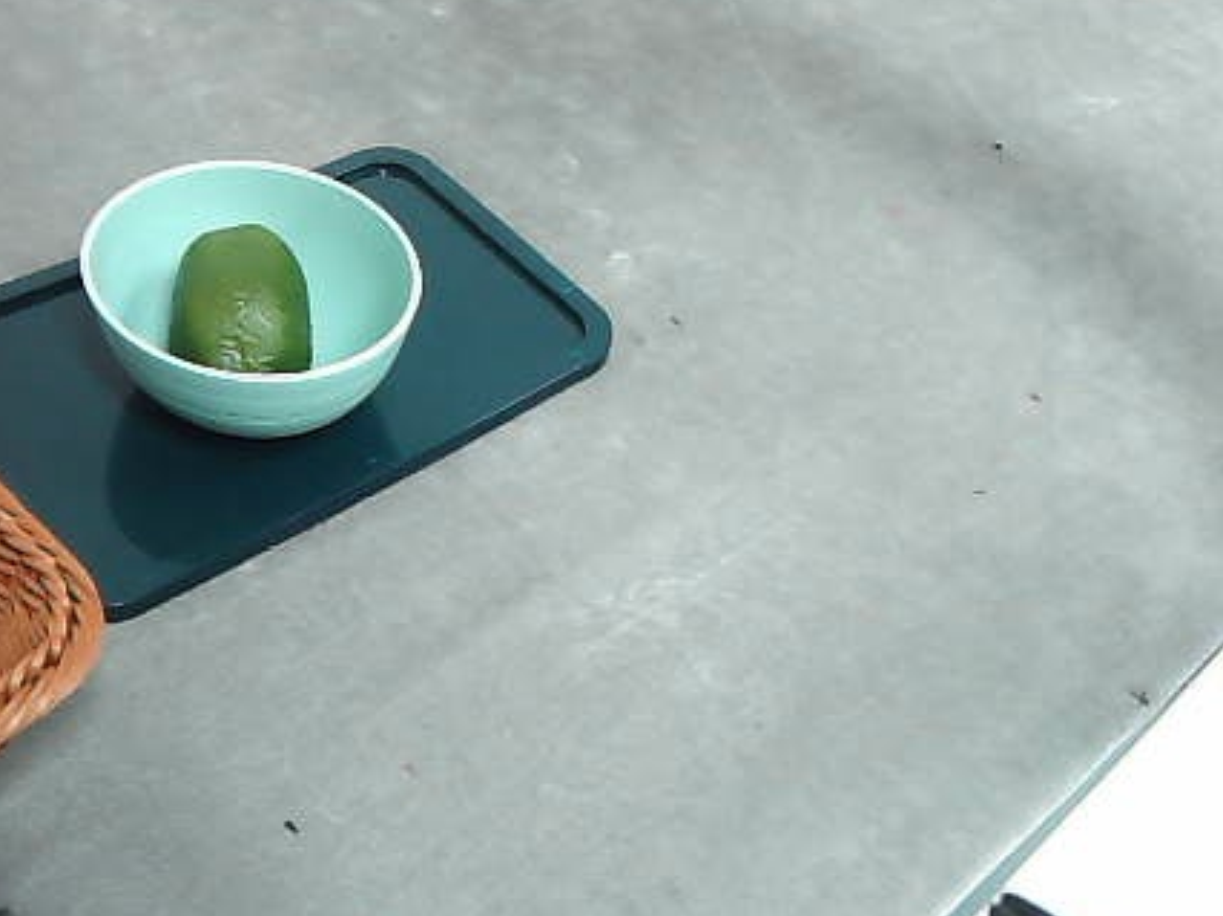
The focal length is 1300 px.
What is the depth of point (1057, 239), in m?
0.672
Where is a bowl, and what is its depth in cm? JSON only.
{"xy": [256, 406], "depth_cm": 46.7}
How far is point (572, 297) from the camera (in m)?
0.581
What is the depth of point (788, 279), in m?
0.620
